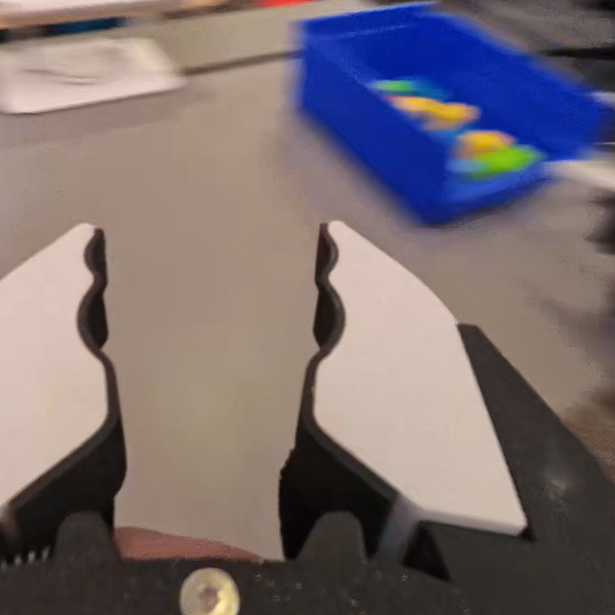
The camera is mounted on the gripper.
<question>I'd like to know the distance between the spot at [34, 490] and the blue bin at [359, 89].
Options: 52.7cm | 83.3cm | 208.2cm | 131.7cm</question>
<answer>52.7cm</answer>
<question>camera to the blue bin at [359, 89] distance pls
Options: 25.7cm | 102.3cm | 51.3cm</question>
<answer>51.3cm</answer>
<question>From where this photo was taken, how far away is the spot at [34, 490]?
Options: 3.3cm | 1.9cm | 6.0cm</question>
<answer>6.0cm</answer>
<question>Give me the direct distance from the spot at [52, 203] to the spot at [282, 233].
Options: 8.9cm | 23.4cm | 14.4cm</question>
<answer>23.4cm</answer>
<question>Tell me the distance from the viewpoint to the spot at [511, 247].
Options: 28.2cm | 53.8cm | 14.8cm</question>
<answer>53.8cm</answer>
